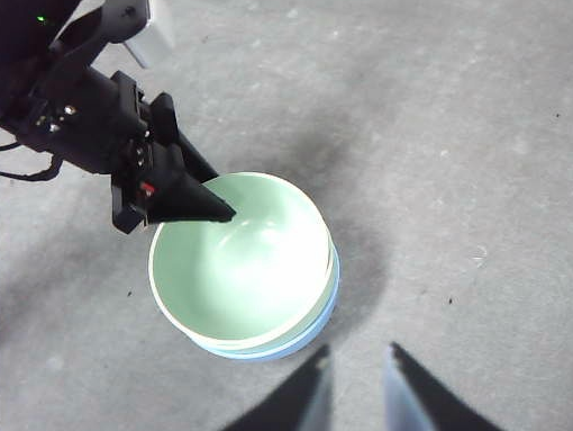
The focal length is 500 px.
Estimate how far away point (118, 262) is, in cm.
50.3
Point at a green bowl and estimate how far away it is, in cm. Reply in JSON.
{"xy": [235, 283], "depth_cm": 43.0}
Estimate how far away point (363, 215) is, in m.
0.490
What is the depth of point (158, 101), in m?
0.366
